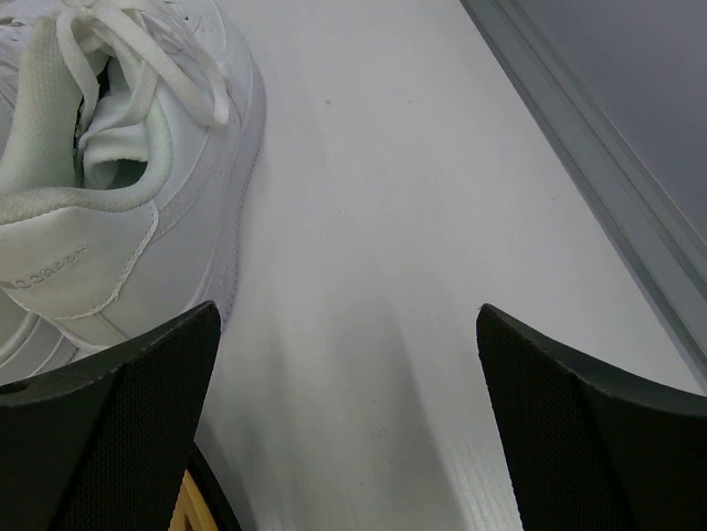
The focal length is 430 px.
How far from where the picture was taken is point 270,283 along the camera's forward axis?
235 mm

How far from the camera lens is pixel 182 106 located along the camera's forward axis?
0.610 ft

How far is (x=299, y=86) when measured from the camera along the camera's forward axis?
0.320 meters

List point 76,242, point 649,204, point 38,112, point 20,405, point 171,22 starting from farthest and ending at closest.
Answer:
point 649,204 → point 171,22 → point 38,112 → point 76,242 → point 20,405

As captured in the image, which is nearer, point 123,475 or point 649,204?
point 123,475

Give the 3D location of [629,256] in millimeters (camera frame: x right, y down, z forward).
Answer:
(173, -6, 270)

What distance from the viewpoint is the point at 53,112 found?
17.5cm

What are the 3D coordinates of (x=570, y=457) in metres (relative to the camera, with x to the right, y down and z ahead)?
(0.044, 0.040, 0.088)

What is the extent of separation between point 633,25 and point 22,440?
0.430 m

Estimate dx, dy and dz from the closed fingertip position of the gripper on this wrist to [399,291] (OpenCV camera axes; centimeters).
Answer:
(2.6, -0.4, 8.2)

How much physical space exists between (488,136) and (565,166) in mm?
54

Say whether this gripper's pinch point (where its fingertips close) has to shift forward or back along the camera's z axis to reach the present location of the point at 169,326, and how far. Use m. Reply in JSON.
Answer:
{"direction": "back", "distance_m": 0.026}

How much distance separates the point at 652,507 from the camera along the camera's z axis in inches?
2.62

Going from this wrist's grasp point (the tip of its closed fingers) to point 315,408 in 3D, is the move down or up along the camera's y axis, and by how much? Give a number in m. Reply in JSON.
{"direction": "down", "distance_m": 0.049}

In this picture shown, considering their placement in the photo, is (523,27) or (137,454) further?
(523,27)

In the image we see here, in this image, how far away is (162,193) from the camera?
0.165 metres

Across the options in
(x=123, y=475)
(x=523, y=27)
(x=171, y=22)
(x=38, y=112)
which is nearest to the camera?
(x=123, y=475)

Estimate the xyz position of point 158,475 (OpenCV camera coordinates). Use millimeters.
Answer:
(-49, 52, 106)

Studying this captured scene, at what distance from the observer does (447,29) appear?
356 mm

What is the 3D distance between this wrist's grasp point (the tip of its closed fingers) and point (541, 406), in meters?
0.069

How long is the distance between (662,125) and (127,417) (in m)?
0.386

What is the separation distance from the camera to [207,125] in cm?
20.0

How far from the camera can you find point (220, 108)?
20.7cm

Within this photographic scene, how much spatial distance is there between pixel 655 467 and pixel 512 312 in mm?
166

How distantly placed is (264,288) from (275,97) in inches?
6.14

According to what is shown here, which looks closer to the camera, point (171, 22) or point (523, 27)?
point (171, 22)

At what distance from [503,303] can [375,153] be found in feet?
0.416
